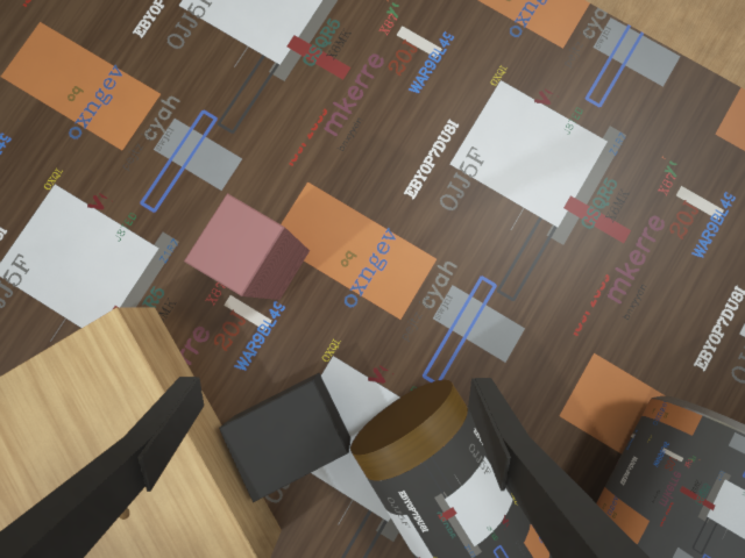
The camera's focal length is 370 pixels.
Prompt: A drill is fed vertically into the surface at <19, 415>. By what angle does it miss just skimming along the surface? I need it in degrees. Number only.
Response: 90

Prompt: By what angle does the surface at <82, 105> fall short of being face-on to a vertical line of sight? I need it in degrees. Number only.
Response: 0

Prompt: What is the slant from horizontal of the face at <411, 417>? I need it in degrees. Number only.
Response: 90

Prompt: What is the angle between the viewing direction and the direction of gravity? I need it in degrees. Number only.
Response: 4

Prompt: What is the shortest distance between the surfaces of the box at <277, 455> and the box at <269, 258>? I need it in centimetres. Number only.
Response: 5.5

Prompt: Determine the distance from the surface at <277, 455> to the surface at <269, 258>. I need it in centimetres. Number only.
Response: 11.9

